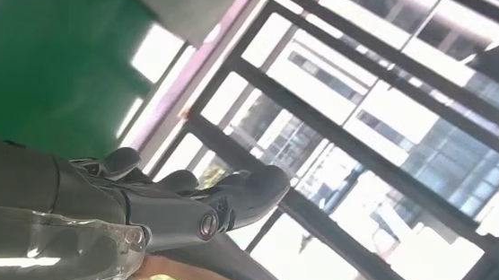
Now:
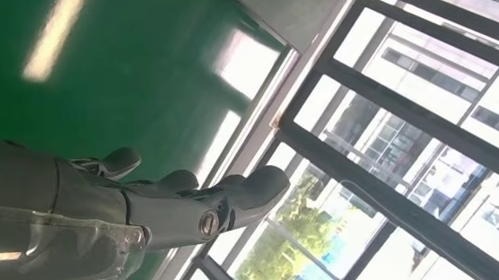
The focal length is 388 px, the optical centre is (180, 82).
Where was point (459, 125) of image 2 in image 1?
[343, 127]
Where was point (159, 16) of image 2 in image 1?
[61, 4]
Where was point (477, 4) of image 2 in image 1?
[368, 20]
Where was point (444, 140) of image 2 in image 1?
[332, 140]
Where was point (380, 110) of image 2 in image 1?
[283, 110]
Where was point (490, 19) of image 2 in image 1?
[376, 35]
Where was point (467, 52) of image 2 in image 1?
[355, 62]
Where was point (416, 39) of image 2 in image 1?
[317, 47]
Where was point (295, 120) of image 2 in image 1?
[202, 113]
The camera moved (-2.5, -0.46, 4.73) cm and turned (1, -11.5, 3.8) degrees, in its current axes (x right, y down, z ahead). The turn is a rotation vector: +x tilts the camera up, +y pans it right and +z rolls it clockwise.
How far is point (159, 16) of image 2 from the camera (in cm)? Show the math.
In image 1: (61, 4)
Lens distortion: small
Corrected for the turn = (61, 4) rotated by (-1, 11.5, -3.8) degrees = (138, 19)
Disparity in x = 138 − 159 = -21 px
Pixels from centre = 138 − 180 = -42 px
Depth = (focal length × move right − pixels from centre × move ahead) ÷ disparity = (388 × (-2.5) − (-42) × 4.73) ÷ (-21) = (-970 − (-198.66)) ÷ (-21) = -771.34 ÷ (-21) = 36.7 cm
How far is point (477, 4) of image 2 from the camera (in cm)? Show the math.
In image 1: (368, 20)
Lens distortion: small
Corrected for the turn = (368, 20) rotated by (-1, 11.5, -3.8) degrees = (470, 3)
Disparity in x = 470 − 477 = -7 px, too small to triangulate
Depth ≈ 222.5 cm
